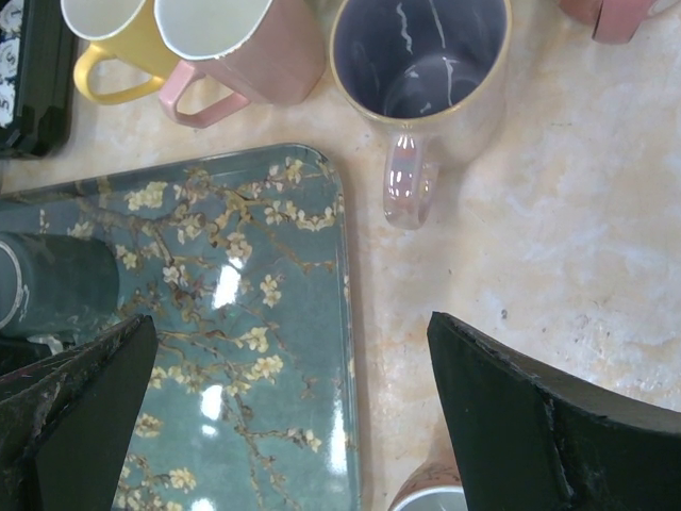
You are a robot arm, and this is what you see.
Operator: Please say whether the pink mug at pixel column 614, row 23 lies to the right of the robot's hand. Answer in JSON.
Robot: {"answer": true}
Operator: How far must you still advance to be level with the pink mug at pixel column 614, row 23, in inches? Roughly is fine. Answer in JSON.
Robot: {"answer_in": 5}
